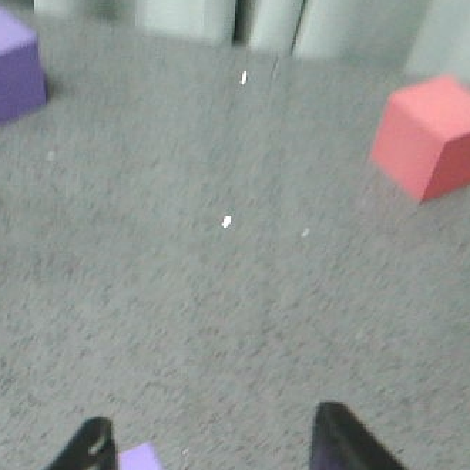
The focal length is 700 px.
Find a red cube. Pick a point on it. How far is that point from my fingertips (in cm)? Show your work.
Where the fingertips would meet: pixel (226, 463), depth ≈ 11.7 cm
Red cube: pixel (437, 130), depth ≈ 50.5 cm
Ahead = object depth - fingertip depth = 50.5 - 11.7 = 38.8 cm
Right of the fingertips ≈ 16.2 cm
Down from the fingertips ≈ -13.3 cm
Distance = sqrt(ahead^2 + right^2 + down^2) = sqrt(38.8^2 + 16.2^2 + (-13.3)^2) = 44.1 cm
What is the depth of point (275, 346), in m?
0.442
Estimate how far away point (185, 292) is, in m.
0.465
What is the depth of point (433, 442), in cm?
40.5
